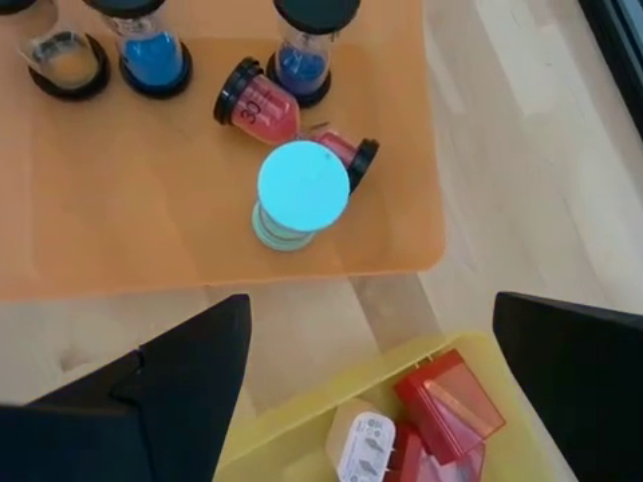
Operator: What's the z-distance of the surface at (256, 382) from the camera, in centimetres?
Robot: 28.8
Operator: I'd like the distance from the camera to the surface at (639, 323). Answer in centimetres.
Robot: 7.1
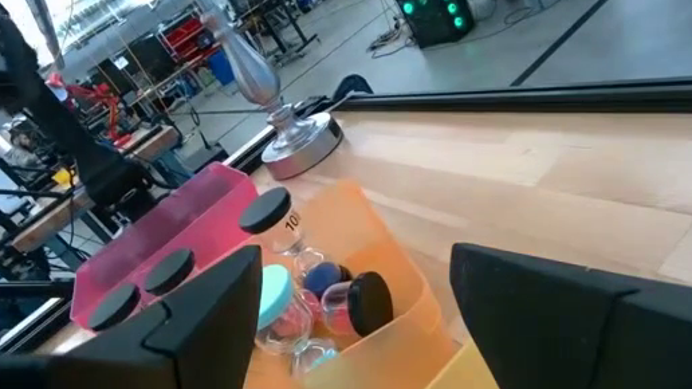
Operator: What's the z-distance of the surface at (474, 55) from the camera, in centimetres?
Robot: 303.0
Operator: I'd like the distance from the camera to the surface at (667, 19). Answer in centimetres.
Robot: 211.5
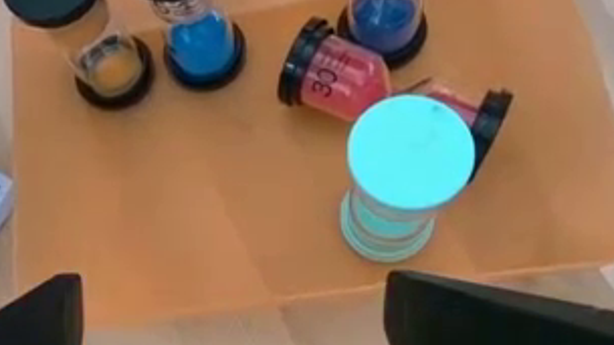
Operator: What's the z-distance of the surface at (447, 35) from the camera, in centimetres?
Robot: 37.0
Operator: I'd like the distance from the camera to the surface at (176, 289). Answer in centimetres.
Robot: 33.0
